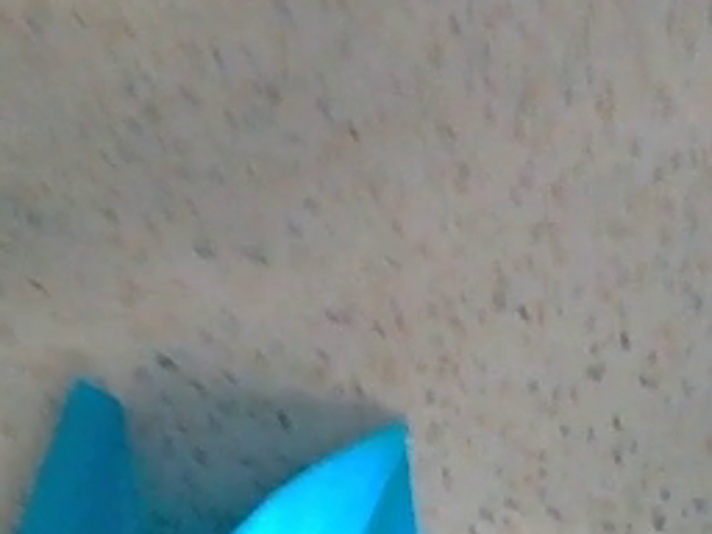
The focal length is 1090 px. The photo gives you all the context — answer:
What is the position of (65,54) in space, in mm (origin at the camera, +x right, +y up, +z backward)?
(-70, 51, -252)

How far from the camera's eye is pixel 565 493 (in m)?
0.251

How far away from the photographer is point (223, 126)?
253 mm

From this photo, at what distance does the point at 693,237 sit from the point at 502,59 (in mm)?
61

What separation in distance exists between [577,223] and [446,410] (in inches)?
2.10

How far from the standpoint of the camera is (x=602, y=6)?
10.48 inches

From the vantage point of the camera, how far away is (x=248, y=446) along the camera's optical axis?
245 mm

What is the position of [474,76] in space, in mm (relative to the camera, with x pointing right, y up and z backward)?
(28, 46, -261)

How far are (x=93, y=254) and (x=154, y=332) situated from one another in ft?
0.075

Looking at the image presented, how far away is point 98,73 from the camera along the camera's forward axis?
0.826ft

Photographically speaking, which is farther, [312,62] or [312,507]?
[312,62]

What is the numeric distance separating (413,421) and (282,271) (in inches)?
1.75

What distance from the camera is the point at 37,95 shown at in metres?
0.250

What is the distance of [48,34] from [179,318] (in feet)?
0.246

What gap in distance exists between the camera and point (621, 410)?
0.835 ft

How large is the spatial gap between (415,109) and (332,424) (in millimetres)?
76

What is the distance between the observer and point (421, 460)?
0.249m

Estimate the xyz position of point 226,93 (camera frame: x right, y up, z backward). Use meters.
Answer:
(-0.031, 0.041, -0.254)

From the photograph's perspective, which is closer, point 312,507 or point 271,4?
point 312,507

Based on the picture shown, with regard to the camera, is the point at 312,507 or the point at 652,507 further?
the point at 652,507

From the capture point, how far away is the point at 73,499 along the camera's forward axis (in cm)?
23.8
